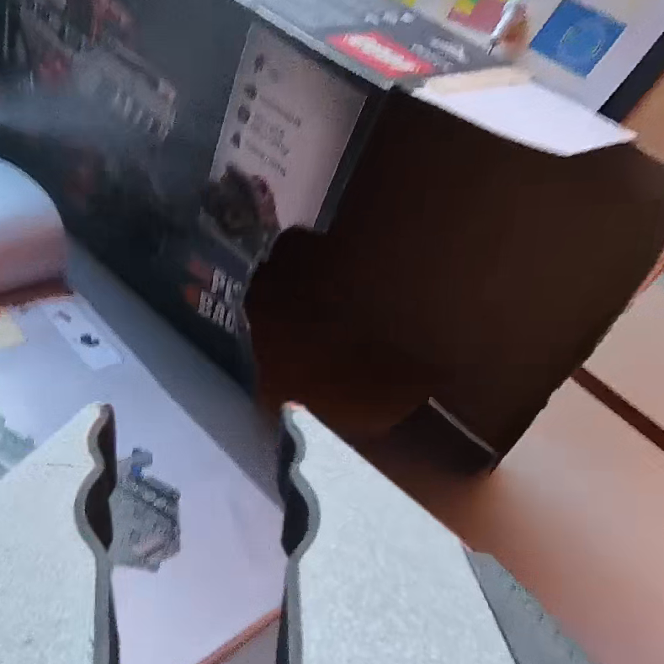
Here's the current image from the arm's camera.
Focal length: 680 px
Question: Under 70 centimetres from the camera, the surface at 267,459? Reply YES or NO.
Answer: YES.

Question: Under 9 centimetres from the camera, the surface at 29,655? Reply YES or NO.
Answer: YES.

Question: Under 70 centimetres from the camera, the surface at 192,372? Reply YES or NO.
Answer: YES.

